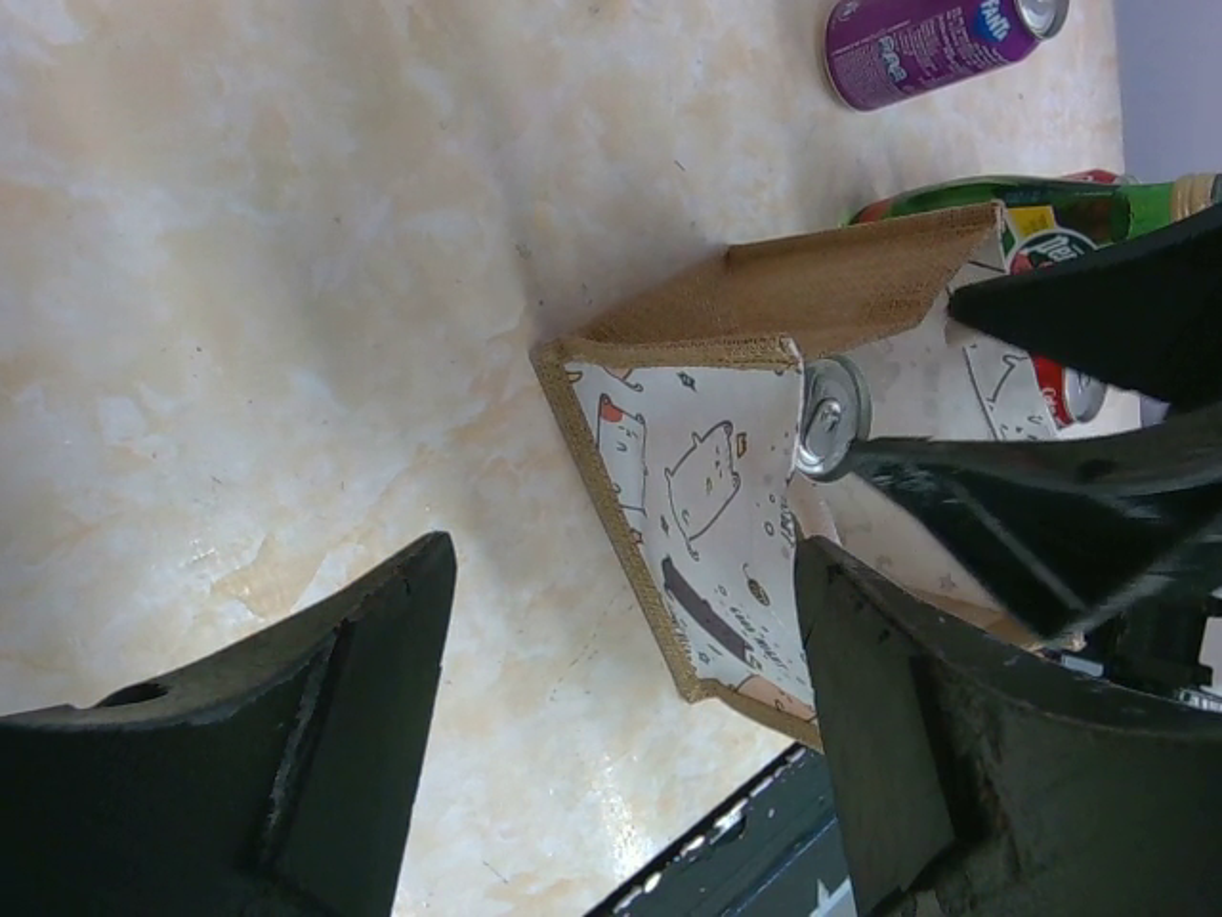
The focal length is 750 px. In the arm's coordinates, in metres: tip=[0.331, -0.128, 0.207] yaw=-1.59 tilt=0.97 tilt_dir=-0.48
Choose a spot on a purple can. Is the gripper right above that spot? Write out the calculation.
Purple can: at (892, 48)
Where the gripper would land: (377, 489)
Error right in the image ≈ 0.261 m
Error up in the image ≈ 0.229 m
Image right, in the arm's axes = (cos(yaw), sin(yaw)) = (cos(-1.59), sin(-1.59)) = (-0.019, -1.000)
Image up, in the arm's axes = (-sin(yaw), cos(yaw)) = (1.000, -0.019)
Move = error right × image right + error up × image up = 0.261 × (-0.019, -1.000) + 0.229 × (1.000, -0.019) = (0.224, -0.265) m
New position = tip + move = (0.331, -0.128) + (0.224, -0.265) = (0.555, -0.393) m
Length of the move = √(0.224² + (-0.265)²) = 0.347 m
Lined up (within 0.02 m)? 0.347 ≥ 0.02, so no
